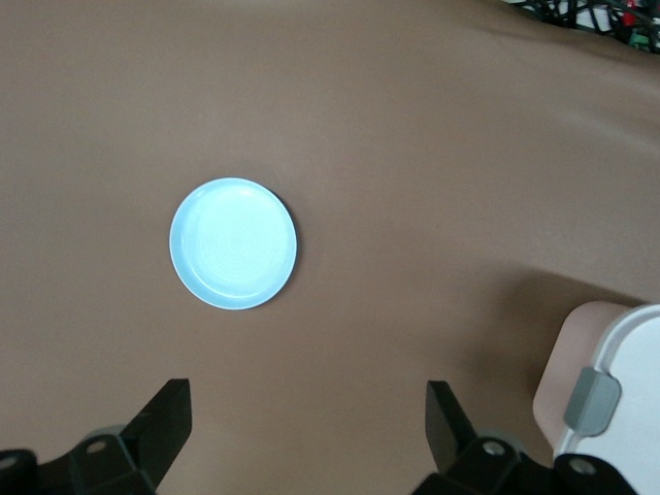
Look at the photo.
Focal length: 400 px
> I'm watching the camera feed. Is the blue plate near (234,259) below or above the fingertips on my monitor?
Above.
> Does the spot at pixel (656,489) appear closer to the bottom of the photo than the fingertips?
Yes.
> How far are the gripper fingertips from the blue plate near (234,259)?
Roughly 43.4 centimetres.
